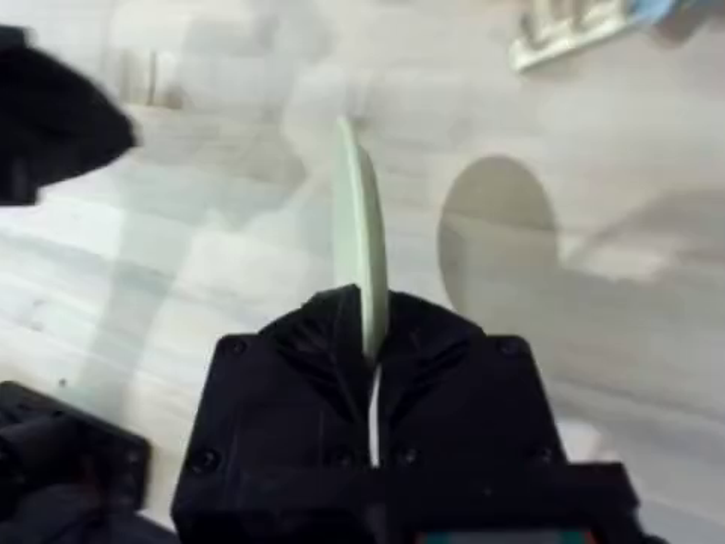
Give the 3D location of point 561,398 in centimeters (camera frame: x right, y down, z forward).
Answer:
(12.6, 8.0, 35.2)

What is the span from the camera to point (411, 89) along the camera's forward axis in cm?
37.6

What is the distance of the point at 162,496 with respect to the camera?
0.493m

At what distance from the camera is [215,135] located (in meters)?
0.447

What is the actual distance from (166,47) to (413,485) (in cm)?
45.7

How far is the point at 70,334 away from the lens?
0.530m

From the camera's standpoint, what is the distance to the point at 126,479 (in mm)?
493

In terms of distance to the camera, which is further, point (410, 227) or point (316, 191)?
point (316, 191)

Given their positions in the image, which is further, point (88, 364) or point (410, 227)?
point (88, 364)

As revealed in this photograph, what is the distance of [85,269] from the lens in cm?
51.7

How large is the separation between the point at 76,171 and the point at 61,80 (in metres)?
0.047

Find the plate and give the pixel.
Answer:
(360, 212)

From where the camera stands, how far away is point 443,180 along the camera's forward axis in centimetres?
37.2

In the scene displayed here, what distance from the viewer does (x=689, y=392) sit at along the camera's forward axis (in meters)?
0.322

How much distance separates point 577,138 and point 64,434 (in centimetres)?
49.4

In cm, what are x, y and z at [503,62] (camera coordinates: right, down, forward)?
(9.0, -13.4, 35.0)

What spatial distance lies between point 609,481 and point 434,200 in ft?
0.929

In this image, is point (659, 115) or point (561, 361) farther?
point (561, 361)
